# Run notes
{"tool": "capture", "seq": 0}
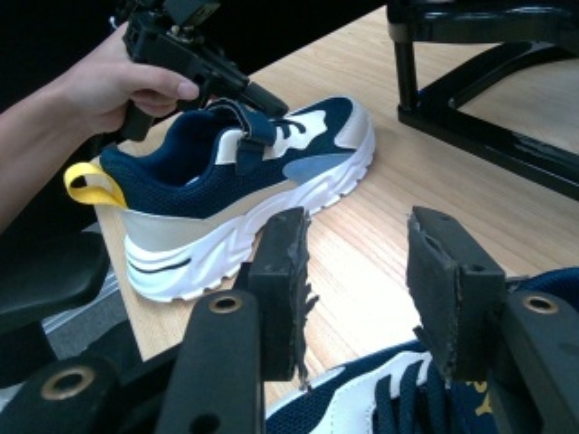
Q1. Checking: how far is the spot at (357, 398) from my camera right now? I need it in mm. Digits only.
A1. 147

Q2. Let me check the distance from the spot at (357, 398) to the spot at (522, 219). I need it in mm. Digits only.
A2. 172

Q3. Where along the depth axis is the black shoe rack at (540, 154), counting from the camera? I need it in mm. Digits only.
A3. 262

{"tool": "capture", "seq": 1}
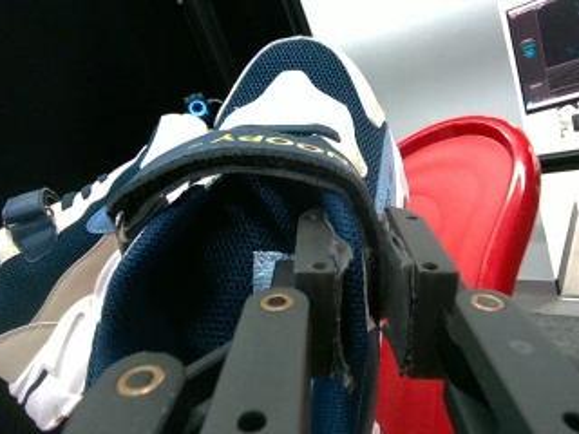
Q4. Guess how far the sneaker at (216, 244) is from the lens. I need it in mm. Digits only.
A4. 119

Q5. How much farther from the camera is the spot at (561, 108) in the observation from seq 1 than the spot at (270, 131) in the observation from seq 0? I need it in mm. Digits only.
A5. 1005

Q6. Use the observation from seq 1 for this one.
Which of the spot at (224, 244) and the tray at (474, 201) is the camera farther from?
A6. tray at (474, 201)

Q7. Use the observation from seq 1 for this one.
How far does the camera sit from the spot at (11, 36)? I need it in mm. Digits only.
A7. 1054

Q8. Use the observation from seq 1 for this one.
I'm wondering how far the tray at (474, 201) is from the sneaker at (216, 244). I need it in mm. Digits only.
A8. 179

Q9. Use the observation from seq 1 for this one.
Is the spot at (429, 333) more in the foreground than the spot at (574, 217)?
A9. yes

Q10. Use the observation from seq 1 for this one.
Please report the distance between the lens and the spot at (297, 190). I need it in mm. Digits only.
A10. 121

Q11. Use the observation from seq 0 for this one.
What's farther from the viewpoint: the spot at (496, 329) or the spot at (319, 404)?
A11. spot at (319, 404)

